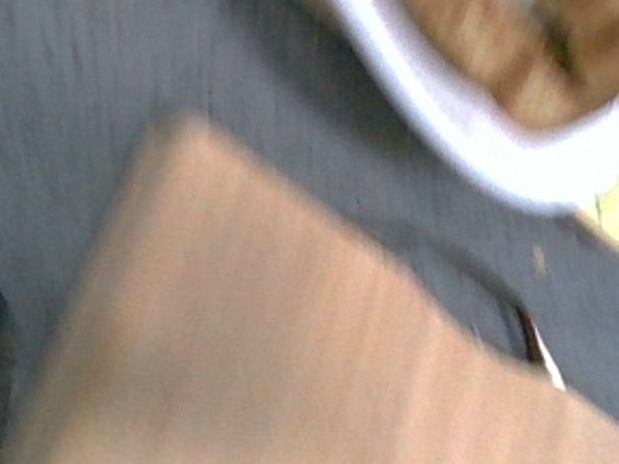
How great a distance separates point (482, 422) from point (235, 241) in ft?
0.335

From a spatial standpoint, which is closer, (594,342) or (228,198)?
(228,198)

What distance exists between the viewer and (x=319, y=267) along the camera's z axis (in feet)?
0.630

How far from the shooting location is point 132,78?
178 mm

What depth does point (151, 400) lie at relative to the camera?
0.157m

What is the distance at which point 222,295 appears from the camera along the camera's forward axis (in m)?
0.171

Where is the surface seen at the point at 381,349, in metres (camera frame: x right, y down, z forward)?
(0.017, 0.028, 0.207)

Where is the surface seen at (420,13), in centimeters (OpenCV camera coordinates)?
(2.4, -4.7, 18.5)

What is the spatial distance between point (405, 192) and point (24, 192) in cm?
11.9

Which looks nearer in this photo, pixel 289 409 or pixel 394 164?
pixel 289 409

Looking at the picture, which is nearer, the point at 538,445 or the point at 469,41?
the point at 469,41

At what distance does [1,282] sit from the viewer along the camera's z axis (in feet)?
0.501

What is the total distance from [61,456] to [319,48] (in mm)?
124

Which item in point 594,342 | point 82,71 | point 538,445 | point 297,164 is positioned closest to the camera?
point 82,71

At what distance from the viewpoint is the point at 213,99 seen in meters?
0.194

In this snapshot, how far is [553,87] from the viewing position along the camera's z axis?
20.2 cm

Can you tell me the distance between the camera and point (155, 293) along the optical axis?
16.0 centimetres

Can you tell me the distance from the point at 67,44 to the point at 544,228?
19.5 centimetres

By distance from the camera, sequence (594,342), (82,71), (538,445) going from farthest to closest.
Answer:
1. (594,342)
2. (538,445)
3. (82,71)

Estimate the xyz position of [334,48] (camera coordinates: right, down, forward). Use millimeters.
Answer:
(6, -49, 227)

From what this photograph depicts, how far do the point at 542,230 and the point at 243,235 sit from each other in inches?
6.30

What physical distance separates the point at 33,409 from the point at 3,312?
0.197ft

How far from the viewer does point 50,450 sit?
145 millimetres
